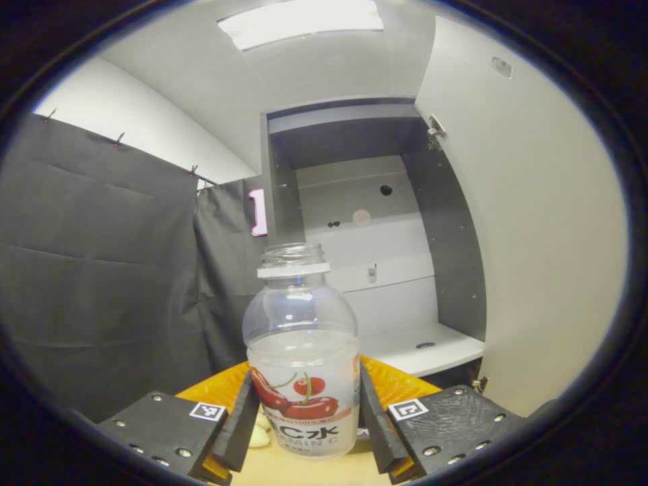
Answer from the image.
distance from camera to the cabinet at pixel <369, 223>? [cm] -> Approx. 59.6 cm.
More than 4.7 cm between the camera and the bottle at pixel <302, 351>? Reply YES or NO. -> YES.
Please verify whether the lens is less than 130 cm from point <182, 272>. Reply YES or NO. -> YES.
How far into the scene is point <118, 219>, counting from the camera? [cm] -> Approx. 57.6 cm.
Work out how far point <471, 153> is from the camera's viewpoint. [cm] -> Approx. 24.9 cm.
